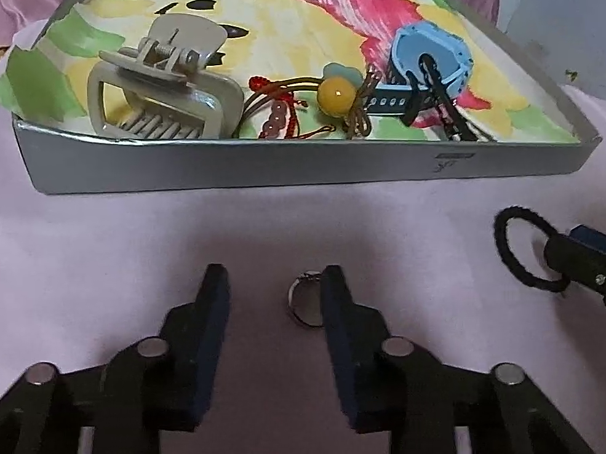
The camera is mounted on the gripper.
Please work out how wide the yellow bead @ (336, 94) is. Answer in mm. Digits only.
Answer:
17
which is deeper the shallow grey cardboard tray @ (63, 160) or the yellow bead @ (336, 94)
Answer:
yellow bead
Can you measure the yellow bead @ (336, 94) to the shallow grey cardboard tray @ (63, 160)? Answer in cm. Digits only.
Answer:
11.5
